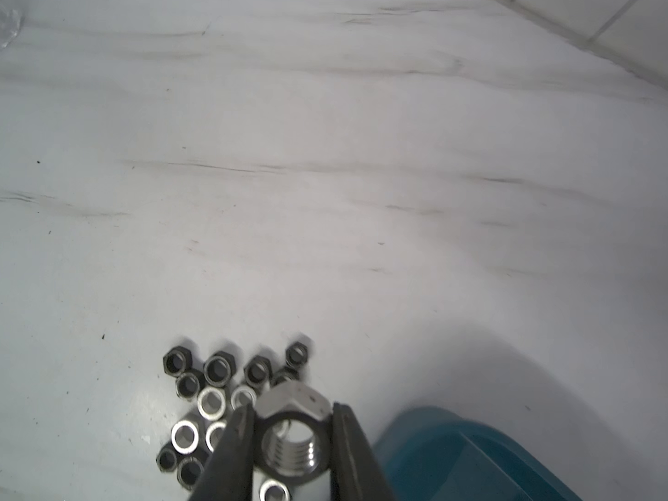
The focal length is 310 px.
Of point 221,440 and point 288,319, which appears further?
point 288,319

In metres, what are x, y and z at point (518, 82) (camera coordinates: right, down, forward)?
(0.156, -0.135, 0.285)

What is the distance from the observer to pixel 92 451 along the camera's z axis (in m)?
0.230

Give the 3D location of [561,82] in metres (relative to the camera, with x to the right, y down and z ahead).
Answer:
(0.190, -0.134, 0.286)

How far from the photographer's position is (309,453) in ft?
0.309

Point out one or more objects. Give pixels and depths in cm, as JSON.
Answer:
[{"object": "box", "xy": [484, 473], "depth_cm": 23.3}]

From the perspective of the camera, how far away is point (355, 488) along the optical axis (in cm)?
6.6

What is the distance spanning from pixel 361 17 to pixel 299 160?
0.463 ft

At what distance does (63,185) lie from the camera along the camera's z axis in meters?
0.256

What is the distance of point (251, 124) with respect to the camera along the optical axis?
0.271m

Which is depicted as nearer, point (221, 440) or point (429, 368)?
point (221, 440)

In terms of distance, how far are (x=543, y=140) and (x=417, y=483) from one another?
26.9cm

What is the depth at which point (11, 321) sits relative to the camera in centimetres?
23.9

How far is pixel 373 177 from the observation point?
0.879 feet

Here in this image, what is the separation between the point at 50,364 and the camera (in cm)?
23.6

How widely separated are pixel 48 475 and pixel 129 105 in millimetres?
306

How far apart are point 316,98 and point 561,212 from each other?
0.718 ft
